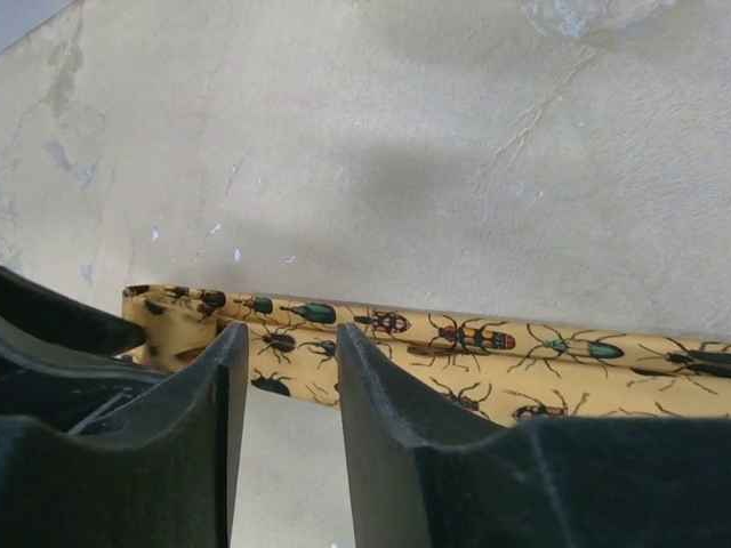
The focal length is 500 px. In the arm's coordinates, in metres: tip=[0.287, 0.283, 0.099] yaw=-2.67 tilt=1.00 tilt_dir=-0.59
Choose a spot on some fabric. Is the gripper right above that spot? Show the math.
Fabric: pixel (517, 370)
Spot straight below the gripper: (410, 305)
Gap right in the picture ≈ 0.045 m
Gap up in the picture ≈ -0.021 m
Picture right, in the arm's axes = (cos(yaw), sin(yaw)) = (cos(-2.67), sin(-2.67)) = (-0.891, -0.454)
Picture up, in the arm's axes = (-sin(yaw), cos(yaw)) = (0.454, -0.891)
Move = gap right * picture right + gap up * picture up = 0.045 * (-0.891, -0.454) + (-0.021) * (0.454, -0.891) = (-0.050, -0.002) m
New position = tip + move = (0.287, 0.283) + (-0.050, -0.002) = (0.237, 0.281) m
Distance to move = sqrt((-0.050)^2 + (-0.002)^2) = 0.050 m
Lined up (within 0.02 m)? 0.050 >= 0.02, so no
